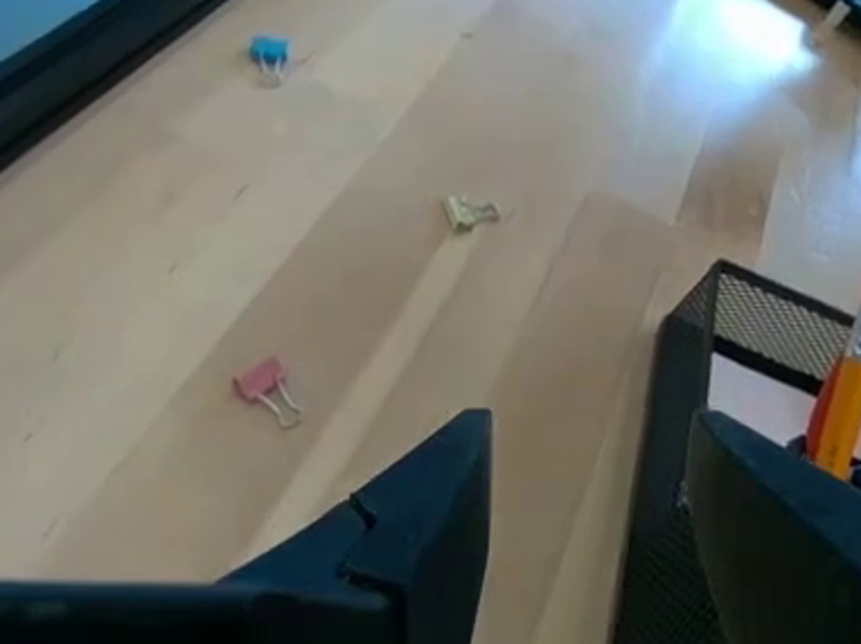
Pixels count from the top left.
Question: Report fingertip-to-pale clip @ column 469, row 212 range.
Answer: Around 22.8 centimetres

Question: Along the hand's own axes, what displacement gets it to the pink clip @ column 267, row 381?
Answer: Left: 10.1 centimetres, down: 5.2 centimetres and forward: 13.2 centimetres

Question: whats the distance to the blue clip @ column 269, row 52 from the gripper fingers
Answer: Around 29.0 centimetres

